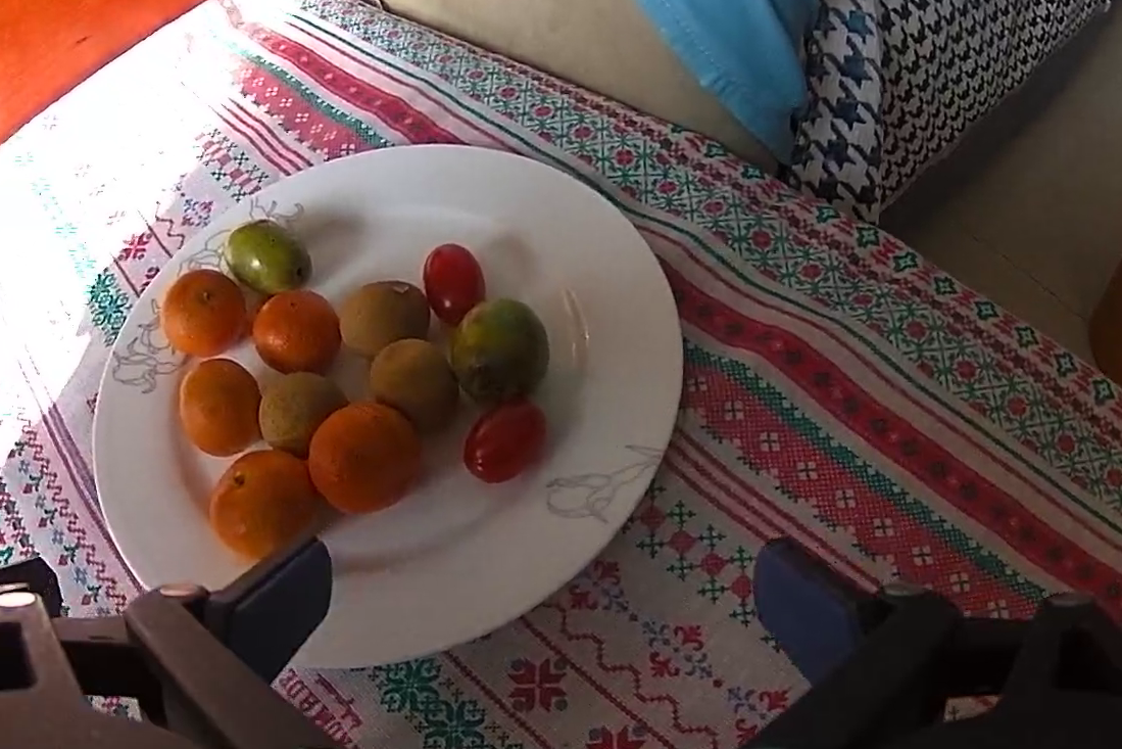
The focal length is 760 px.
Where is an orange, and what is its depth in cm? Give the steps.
Pixel: (361, 450)
Endpoints: (308, 457), (420, 457)
Span in pixels = 420 - 308 = 112 px
Real span ≈ 3.1 cm
Depth = focal length × real span / span in pixels = 760 × 3.1 / 112 = 21.0 cm
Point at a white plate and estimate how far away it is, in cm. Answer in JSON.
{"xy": [436, 569], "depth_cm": 20.3}
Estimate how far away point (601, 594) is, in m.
0.20
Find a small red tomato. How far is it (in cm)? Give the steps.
Pixel: (503, 446)
Endpoints: (464, 463), (545, 422)
Span in pixels = √((545 - 464)² + (463 - 422)²) = 91 px
Real span ≈ 2.6 cm
Depth = focal length × real span / span in pixels = 760 × 2.6 / 91 = 21.7 cm
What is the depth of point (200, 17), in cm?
38.2
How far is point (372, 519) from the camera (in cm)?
21.7
